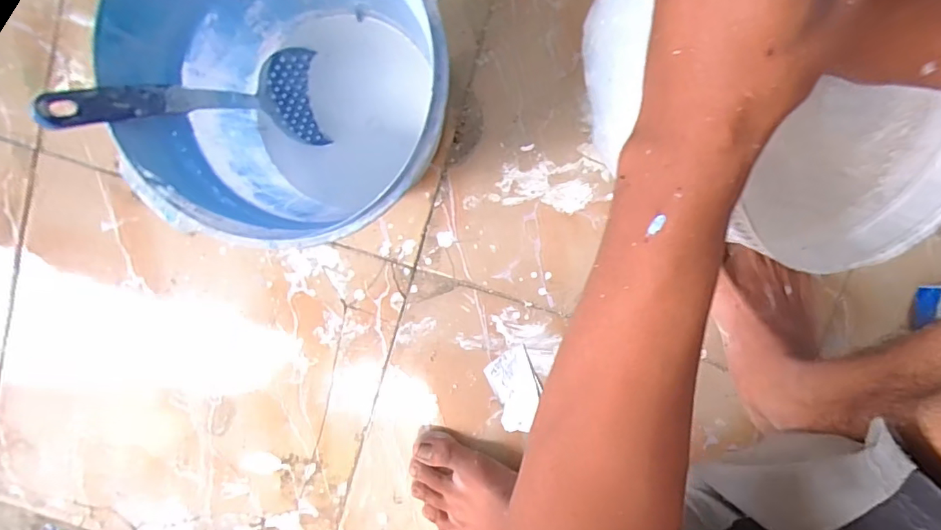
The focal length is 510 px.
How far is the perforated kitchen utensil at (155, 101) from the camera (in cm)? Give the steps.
Opposite edges: (33, 101), (310, 99)
Physical size ≈ 20.1 cm
Size in the image = √((310 − 33)² + (101 − 99)²) = 277 px
Depth = focal length × physical size / size in the image = 510 × 20.1 / 277 = 37.0 cm
